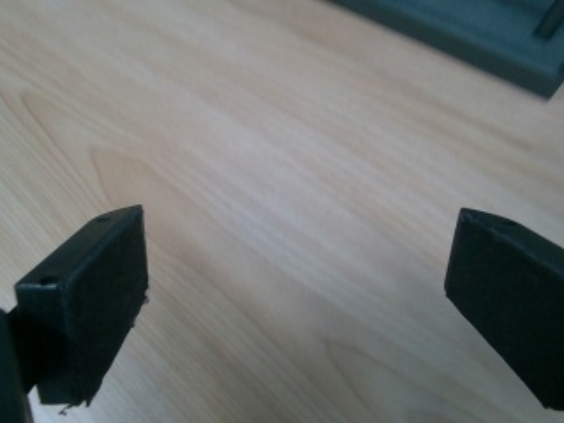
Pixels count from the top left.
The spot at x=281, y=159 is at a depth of 16.9 cm.
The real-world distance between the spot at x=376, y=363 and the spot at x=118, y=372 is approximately 8.3 cm.
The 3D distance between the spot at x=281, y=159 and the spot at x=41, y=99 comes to 12.6 cm.
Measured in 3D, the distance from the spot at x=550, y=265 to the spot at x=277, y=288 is 8.6 cm.
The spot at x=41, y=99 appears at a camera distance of 18.5 cm.
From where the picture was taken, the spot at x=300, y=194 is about 16.0 cm away.
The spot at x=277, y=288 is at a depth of 13.8 cm.
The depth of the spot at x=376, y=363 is 12.6 cm.
